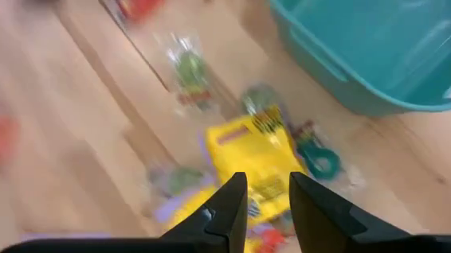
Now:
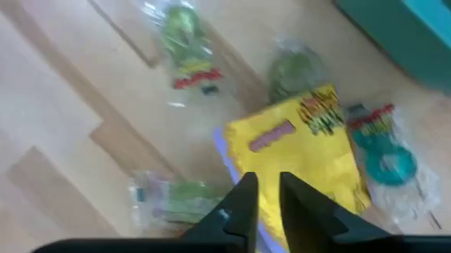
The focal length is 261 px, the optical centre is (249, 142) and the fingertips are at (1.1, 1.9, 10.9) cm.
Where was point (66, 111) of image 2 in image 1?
[108, 116]
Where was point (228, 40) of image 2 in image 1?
[219, 75]
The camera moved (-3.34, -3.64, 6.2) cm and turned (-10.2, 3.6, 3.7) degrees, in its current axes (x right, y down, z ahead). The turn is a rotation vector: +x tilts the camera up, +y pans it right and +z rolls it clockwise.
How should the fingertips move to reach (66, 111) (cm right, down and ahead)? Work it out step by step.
Same point in image 1: (108, 116)
Lens distortion: small
Corrected for the turn = (108, 116) rotated by (10.2, -3.6, -3.7) degrees = (78, 76)
Shift in y = 76 - 111 = -35 px
Pixels from centre = 76 - 142 = -66 px
Depth = (focal length * move down - pixels from centre * move ahead) / shift = (261 * (-3.64) - (-66) * 6.2) / (-35) = (-950.04 - (-409.2)) / (-35) = -540.84 / (-35) = 15.5 cm
Right of the camera ≈ -11.1 cm
Down from the camera ≈ -1.8 cm
From the fingertips = (right, down, depth) - fingertips = (-11.1, -1.8, 15.5) - (1.1, 1.9, 10.9) = (-12.2, -3.7, 4.6) cm
Between the fingers? no
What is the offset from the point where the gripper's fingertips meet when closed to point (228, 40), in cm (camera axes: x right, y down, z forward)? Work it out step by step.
Same point in image 1: (219, 75)
Lens distortion: small
Corrected for the turn = (219, 75) rotated by (10.2, -3.6, -3.7) degrees = (194, 24)
Shift in x = 194 - 228 = -34 px
Pixels from centre = 194 - 249 = -55 px
Depth = (focal length * move right - pixels from centre * move ahead) / shift = (261 * (-3.34) - (-55) * 6.2) / (-34) = (-871.74 - (-341)) / (-34) = -530.74 / (-34) = 15.6 cm
Right of the camera = (x - centre x) * depth / focal length = (228 - 249) * 15.6 / 261 = -1.3 cm
Down from the camera = (y - centre y) * depth / focal length = (40 - 142) * 15.6 / 261 = -6.1 cm
From the fingertips = (right, down, depth) - fingertips = (-1.3, -6.1, 15.6) - (1.1, 1.9, 10.9) = (-2.4, -8.0, 4.7) cm
Between the fingers? no
